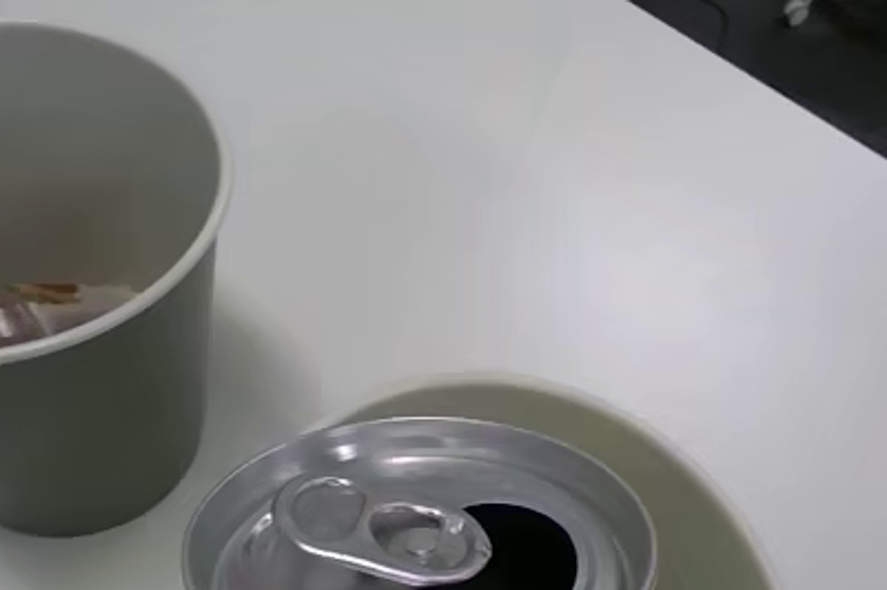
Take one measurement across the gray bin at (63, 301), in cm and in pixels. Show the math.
Actual span ≈ 27.3 cm
Edge pixels: (63, 32), (63, 533)
Span in the image = 533 - 32 = 501 px
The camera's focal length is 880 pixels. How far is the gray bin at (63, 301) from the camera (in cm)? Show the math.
Distance from the camera = focal length · actual span / span in the image = 880 · 27.3 / 501 = 48.0 cm
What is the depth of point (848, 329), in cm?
68.5
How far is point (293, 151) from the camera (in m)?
0.719
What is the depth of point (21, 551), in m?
0.507
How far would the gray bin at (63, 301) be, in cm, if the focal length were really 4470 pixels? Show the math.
Distance from the camera = focal length · actual span / span in the image = 4470 · 27.3 / 501 = 243.6 cm
